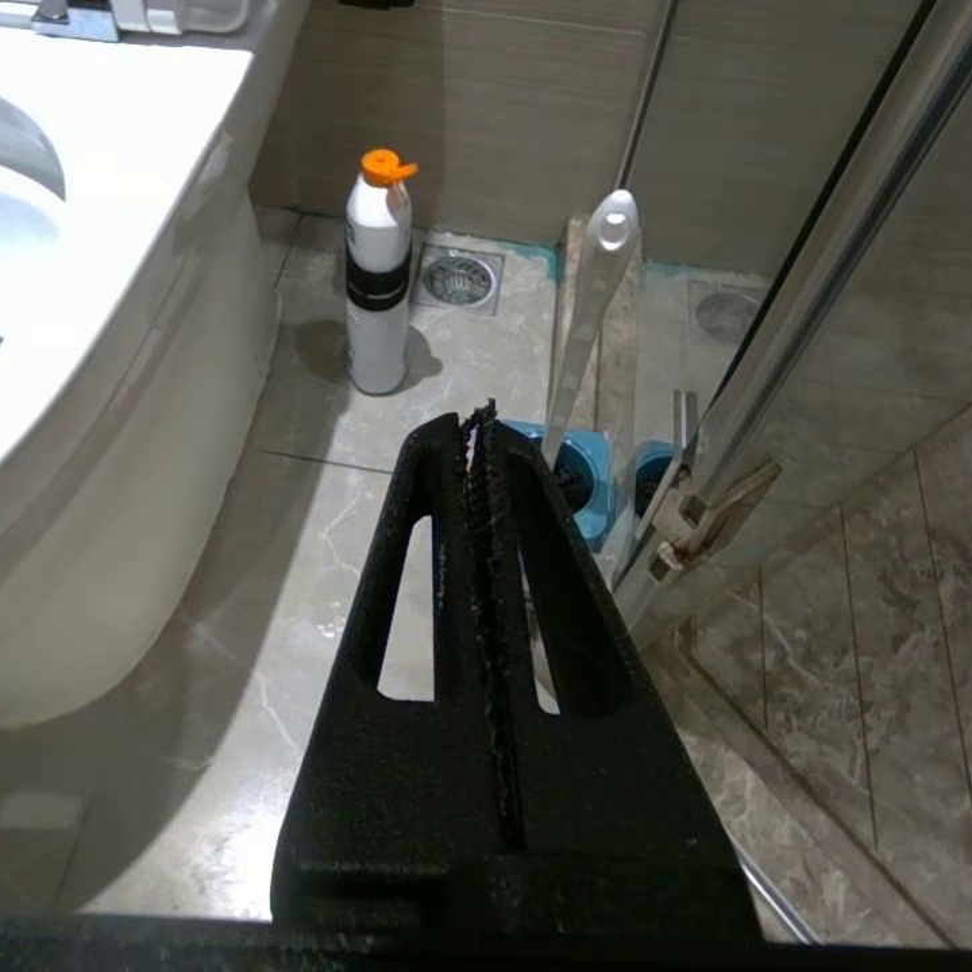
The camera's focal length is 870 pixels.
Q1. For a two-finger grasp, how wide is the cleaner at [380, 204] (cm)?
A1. 6.0 cm.

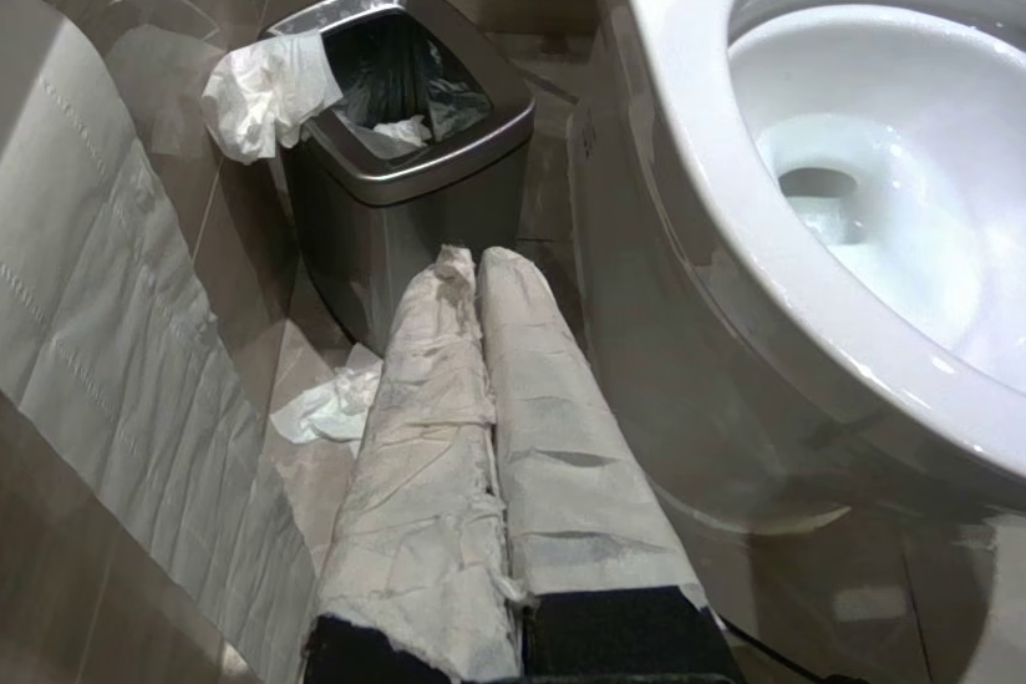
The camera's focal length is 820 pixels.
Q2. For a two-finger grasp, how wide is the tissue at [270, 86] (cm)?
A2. 10.7 cm.

